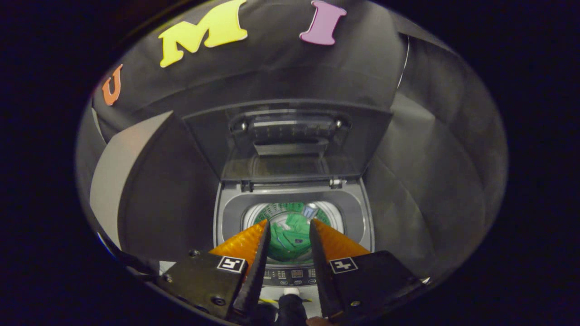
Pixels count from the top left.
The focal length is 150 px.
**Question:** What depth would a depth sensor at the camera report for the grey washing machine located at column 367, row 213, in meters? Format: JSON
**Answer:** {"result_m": 0.290}

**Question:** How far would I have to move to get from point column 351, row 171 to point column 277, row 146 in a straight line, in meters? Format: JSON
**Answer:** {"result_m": 0.184}

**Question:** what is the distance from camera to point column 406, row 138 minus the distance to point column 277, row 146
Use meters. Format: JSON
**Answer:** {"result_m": 0.204}

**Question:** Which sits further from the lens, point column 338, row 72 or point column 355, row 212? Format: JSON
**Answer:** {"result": "point column 338, row 72"}

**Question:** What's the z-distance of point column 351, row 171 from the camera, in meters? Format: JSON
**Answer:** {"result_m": 0.320}

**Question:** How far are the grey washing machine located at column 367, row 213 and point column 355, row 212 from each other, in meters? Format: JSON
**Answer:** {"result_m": 0.030}

